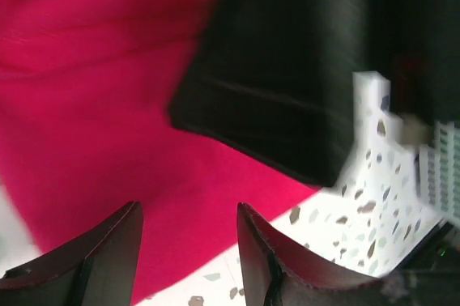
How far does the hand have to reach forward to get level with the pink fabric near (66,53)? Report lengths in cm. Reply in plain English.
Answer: 5.3 centimeters forward.
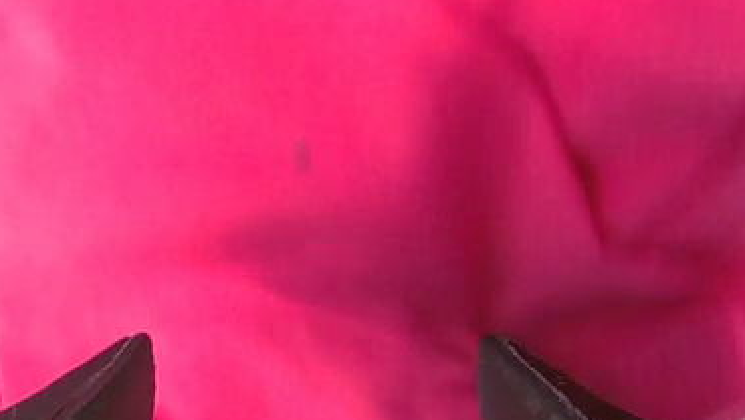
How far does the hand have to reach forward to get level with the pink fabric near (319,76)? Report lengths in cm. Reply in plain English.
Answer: 2.9 centimeters forward.
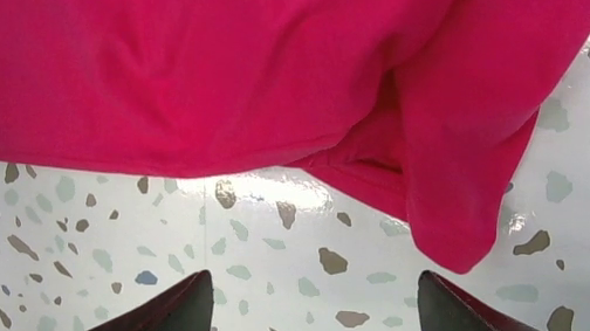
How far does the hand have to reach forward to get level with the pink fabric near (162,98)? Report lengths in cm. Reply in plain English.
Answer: 15.0 centimeters forward.
